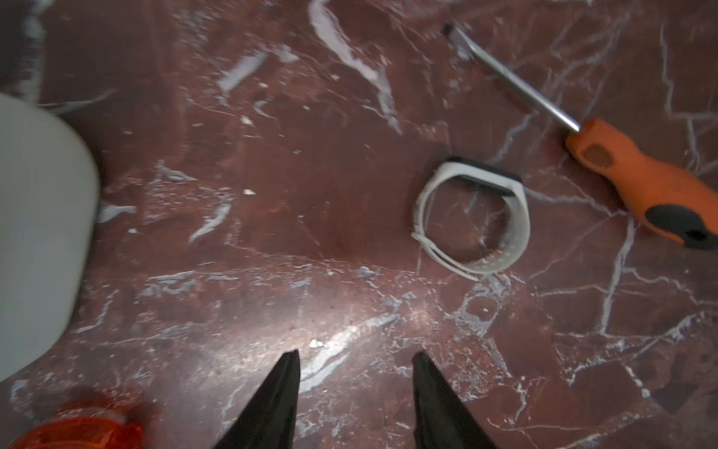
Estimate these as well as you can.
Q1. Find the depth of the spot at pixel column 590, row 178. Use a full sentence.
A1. Seen from the camera, the spot at pixel column 590, row 178 lies at a depth of 16.4 cm.

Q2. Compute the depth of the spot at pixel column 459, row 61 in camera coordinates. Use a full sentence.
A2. The spot at pixel column 459, row 61 sits 15.5 cm from the camera.

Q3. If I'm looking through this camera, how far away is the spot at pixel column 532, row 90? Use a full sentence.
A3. The spot at pixel column 532, row 90 is at a depth of 14.9 cm.

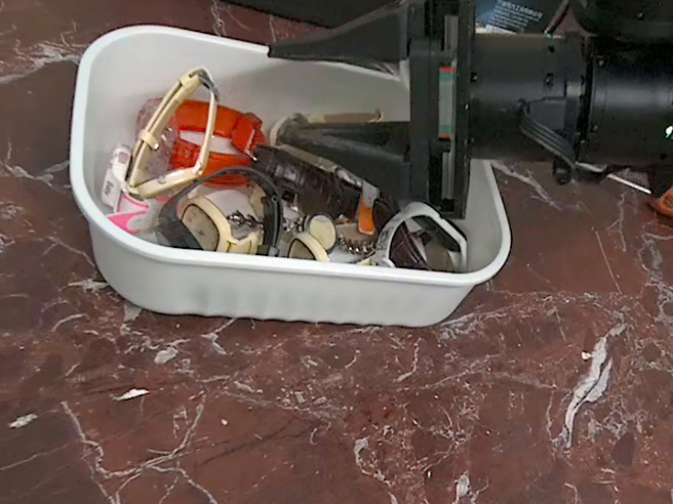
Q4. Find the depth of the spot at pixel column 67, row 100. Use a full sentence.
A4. Seen from the camera, the spot at pixel column 67, row 100 lies at a depth of 47.7 cm.

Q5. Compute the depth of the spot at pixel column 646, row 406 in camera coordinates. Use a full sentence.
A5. The spot at pixel column 646, row 406 sits 45.5 cm from the camera.

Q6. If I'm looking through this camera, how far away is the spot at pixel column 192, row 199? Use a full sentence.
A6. The spot at pixel column 192, row 199 is at a depth of 40.9 cm.

